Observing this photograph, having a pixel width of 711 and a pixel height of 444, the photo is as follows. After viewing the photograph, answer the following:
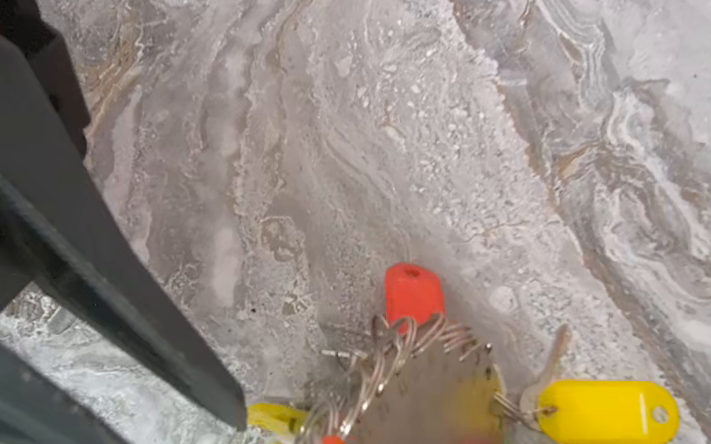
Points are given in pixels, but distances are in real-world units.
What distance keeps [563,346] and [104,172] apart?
209 millimetres

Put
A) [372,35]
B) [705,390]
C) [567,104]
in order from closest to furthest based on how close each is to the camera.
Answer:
1. [705,390]
2. [567,104]
3. [372,35]

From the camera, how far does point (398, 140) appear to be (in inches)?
11.01

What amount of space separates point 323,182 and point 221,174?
4.6 cm

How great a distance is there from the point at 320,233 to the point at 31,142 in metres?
0.153

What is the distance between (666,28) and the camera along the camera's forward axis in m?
0.293

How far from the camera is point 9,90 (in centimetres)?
12.1

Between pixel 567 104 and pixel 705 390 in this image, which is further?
pixel 567 104

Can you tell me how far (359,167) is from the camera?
0.905 ft

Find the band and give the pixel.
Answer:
[427,423]

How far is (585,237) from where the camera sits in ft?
0.833

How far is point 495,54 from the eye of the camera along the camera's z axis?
0.294 metres

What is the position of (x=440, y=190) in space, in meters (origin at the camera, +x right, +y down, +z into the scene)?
(0.035, -0.011, 0.268)

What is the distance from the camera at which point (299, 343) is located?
24.4 cm

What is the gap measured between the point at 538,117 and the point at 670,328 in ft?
0.320

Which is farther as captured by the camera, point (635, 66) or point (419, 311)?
point (635, 66)

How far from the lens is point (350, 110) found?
288 mm

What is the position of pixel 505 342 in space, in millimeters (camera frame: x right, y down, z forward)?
(57, 44, 238)
